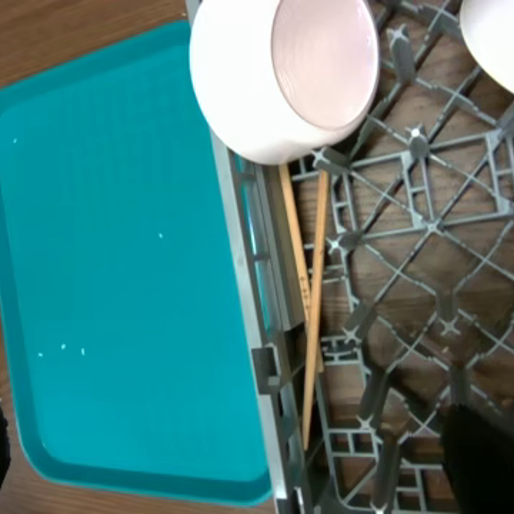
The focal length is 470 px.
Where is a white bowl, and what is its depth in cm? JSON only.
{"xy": [284, 54], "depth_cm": 23.5}
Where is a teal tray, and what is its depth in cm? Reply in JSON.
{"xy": [133, 384], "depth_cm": 44.3}
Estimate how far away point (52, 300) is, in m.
0.479
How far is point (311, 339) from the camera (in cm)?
33.0
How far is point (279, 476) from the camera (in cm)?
26.9
